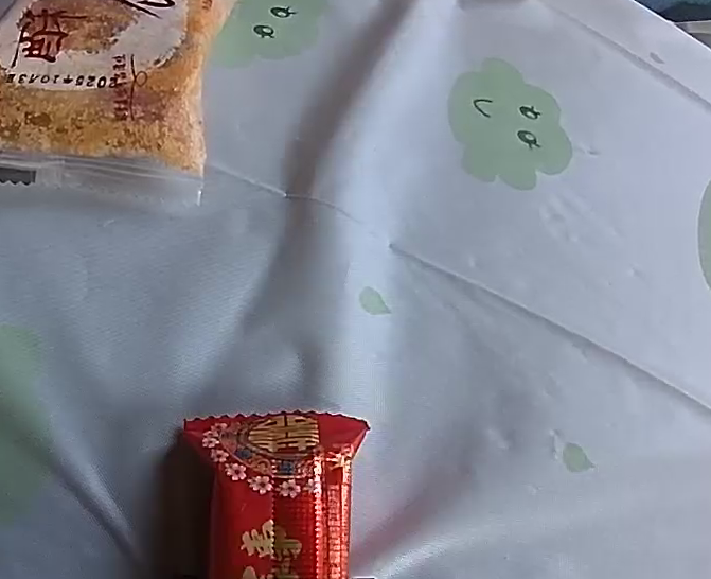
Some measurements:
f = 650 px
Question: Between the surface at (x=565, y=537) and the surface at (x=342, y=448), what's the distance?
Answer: 60mm.

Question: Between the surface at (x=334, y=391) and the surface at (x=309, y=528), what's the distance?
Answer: 39mm.

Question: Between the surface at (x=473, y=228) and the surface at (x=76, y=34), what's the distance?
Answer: 121mm.

